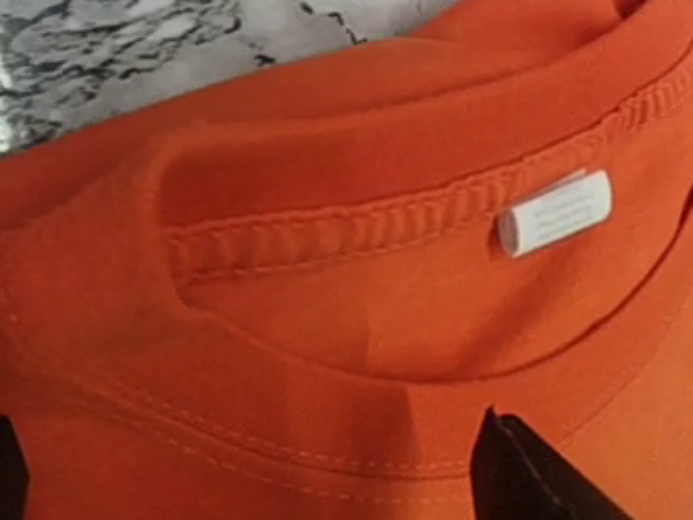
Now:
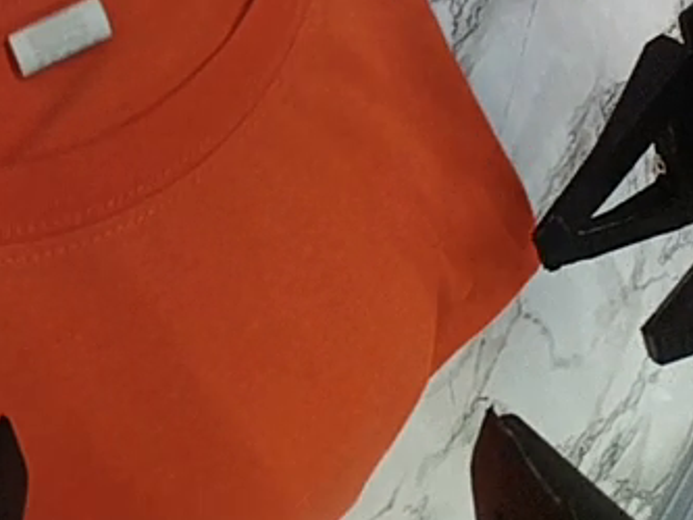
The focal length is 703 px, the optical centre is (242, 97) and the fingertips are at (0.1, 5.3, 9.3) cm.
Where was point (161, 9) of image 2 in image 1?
[639, 188]
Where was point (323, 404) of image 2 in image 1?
out of view
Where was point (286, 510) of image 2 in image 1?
out of view
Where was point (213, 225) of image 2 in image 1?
[627, 448]
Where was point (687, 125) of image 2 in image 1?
out of view
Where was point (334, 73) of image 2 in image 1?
out of view
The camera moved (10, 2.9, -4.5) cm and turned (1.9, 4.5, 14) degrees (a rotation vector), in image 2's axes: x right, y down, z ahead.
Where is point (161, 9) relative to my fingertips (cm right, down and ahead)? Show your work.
Match in image 1: (639, 188)
Lens distortion: too large to triangulate
Depth ~ 18.9 cm
Right of the camera = (x - centre x) * depth / focal length = (161 - 242) * 18.9 / 703 = -2.2 cm
Down from the camera = (y - centre y) * depth / focal length = (9 - 97) * 18.9 / 703 = -2.4 cm
From the fingertips = (right, down, depth) - fingertips = (-2.2, -2.4, 18.9) - (0.1, 5.3, 9.3) = (-2.3, -7.7, 9.6) cm
Between the fingers? no
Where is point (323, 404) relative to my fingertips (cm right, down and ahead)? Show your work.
Match in image 1: out of view, so can't triangulate
Depth ~ 17.9 cm
Right of the camera ~ 2.2 cm
Down from the camera ~ 8.4 cm
From the fingertips = (right, down, depth) - fingertips = (2.2, 8.4, 17.9) - (0.1, 5.3, 9.3) = (2.1, 3.1, 8.6) cm
Between the fingers? no
